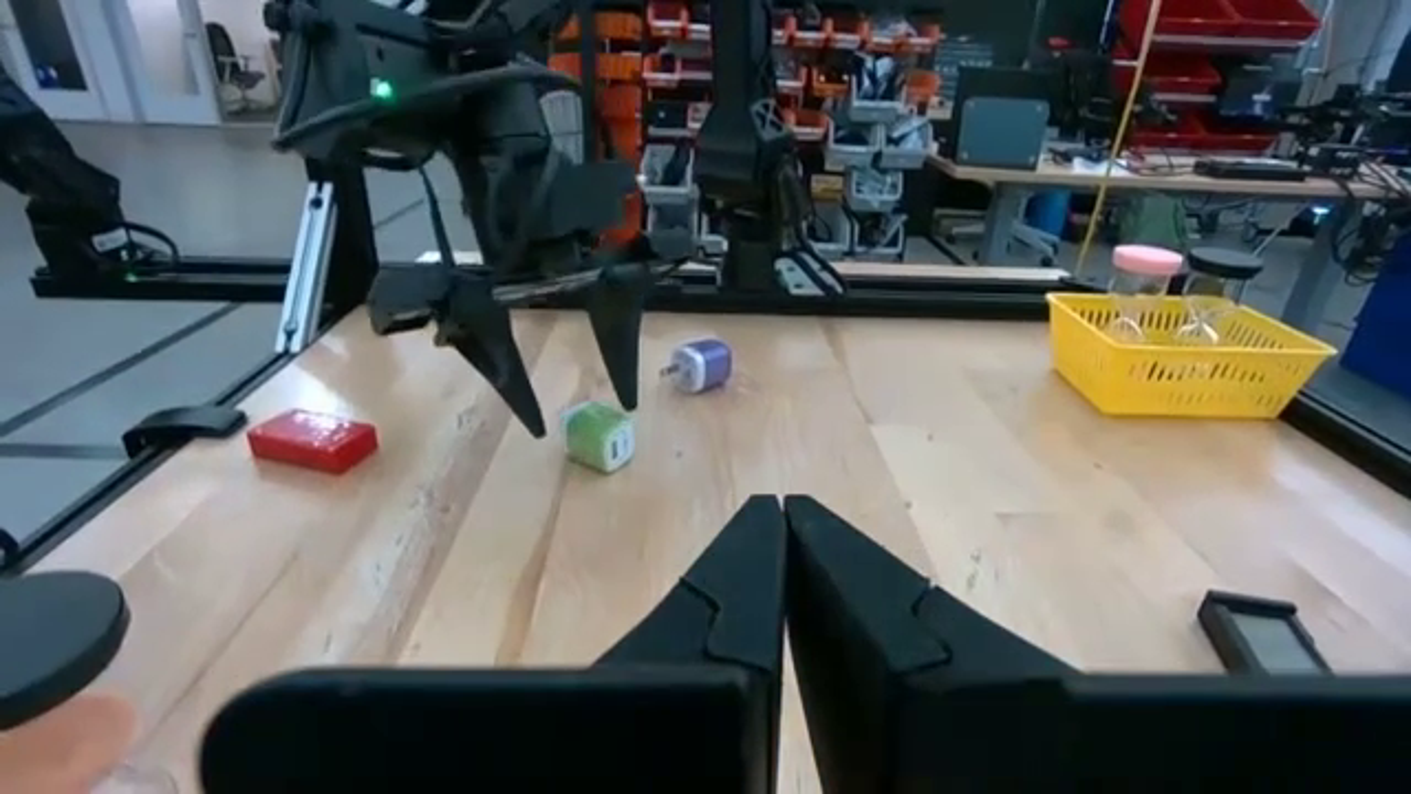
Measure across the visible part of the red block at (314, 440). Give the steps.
Real size ≈ 6.9 cm
Edge pixels: (255, 428), (371, 453)
Apparent size = √((371 − 255)² + (453 − 428)²) = 119 px
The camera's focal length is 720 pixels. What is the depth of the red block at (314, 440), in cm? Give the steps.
Distance from the camera = focal length × real size / apparent size = 720 × 6.9 / 119 = 41.7 cm
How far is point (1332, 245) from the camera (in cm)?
237.5
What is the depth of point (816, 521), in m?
0.094
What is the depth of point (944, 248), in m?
3.779
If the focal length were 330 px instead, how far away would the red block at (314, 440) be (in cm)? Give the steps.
Distance from the camera = focal length × real size / apparent size = 330 × 6.9 / 119 = 19.1 cm
